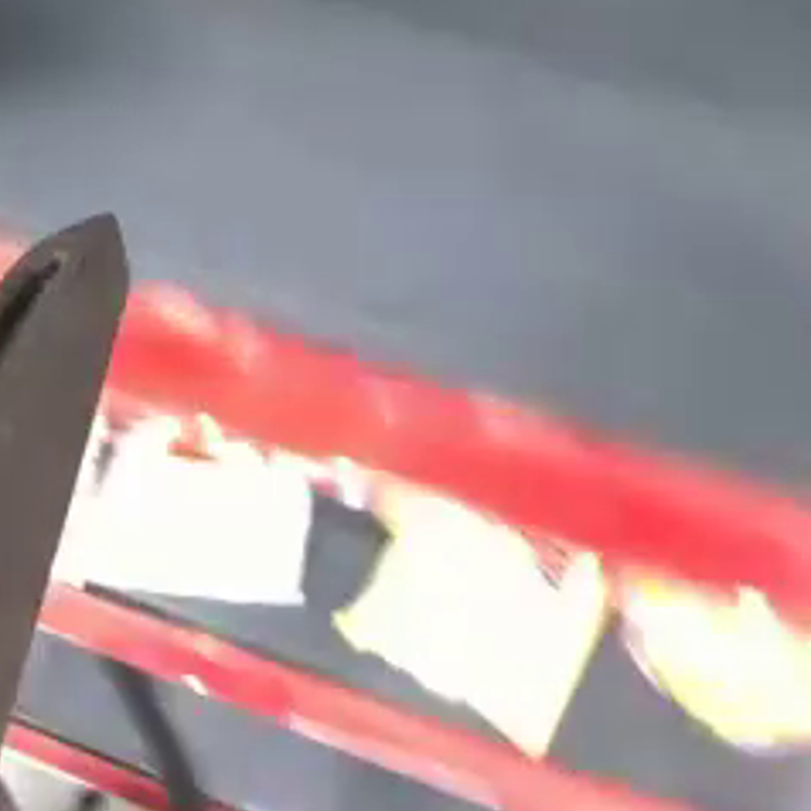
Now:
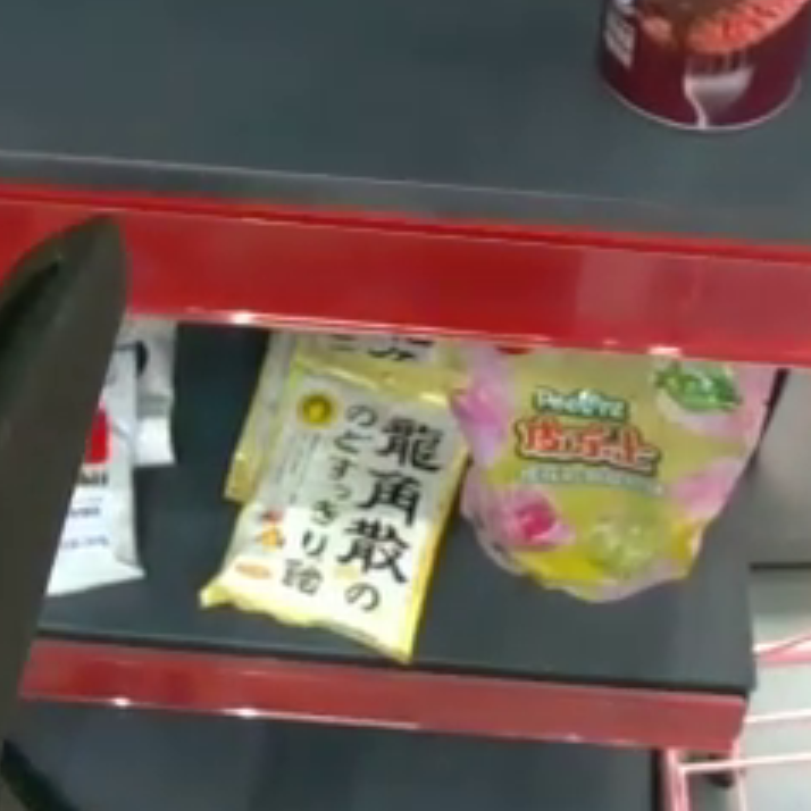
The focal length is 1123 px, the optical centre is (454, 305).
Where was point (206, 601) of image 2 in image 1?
[350, 637]
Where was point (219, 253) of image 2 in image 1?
[463, 465]
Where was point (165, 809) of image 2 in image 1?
[270, 777]
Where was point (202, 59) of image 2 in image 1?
[484, 234]
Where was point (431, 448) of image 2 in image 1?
hidden
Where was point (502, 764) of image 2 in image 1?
out of view
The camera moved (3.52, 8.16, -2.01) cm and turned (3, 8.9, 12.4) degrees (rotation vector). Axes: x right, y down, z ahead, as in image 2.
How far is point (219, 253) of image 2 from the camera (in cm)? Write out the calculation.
Same point in image 1: (463, 465)
Lens distortion: small
Without the rotation = (463, 465) rotated by (-3, -8.9, -12.4) degrees = (329, 540)
Shift in y = 540 - 253 = 287 px
Pixels from centre = 540 - 305 = 235 px
Depth = (focal length · move down - pixels from centre · move ahead) / shift = (1123 · 8.16 - 235 · (-2.01)) / 287 = (9163.68 - (-472.35)) / 287 = 9636.03 / 287 = 33.6 cm
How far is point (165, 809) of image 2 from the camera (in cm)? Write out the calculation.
Same point in image 1: (270, 777)
Lens distortion: small
Without the rotation = (270, 777) rotated by (-3, -8.9, -12.4) degrees = (200, 914)
Shift in y = 914 - 809 = 105 px
Pixels from centre = 914 - 305 = 609 px
Depth = (focal length · move down - pixels from centre · move ahead) / shift = (1123 · 8.16 - 609 · (-2.01)) / 105 = (9163.68 - (-1224.09)) / 105 = 10387.77 / 105 = 98.9 cm
